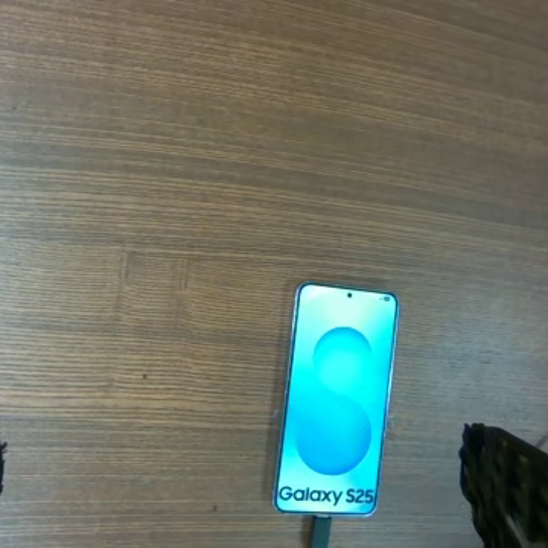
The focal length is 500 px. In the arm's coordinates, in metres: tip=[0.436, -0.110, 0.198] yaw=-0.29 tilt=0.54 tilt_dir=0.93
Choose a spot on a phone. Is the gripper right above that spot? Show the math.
Phone: at (347, 317)
Spot straight below the gripper: (169, 346)
Offset right in the image ≈ 0.114 m
Offset up in the image ≈ 0.018 m
Image right, in the arm's axes = (cos(yaw), sin(yaw)) = (cos(-0.29), sin(-0.29)) = (0.958, -0.286)
Image up, in the arm's axes = (-sin(yaw), cos(yaw)) = (0.286, 0.958)
Move = offset right × image right + offset up × image up = 0.114 × (0.958, -0.286) + 0.018 × (0.286, 0.958) = (0.114, -0.015) m
Target = tip + move = (0.436, -0.110) + (0.114, -0.015) = (0.550, -0.125) m
Length of the move = √(0.114² + (-0.015)²) = 0.115 m
Lined up (within 0.02 m)? 0.115 ≥ 0.02, so no
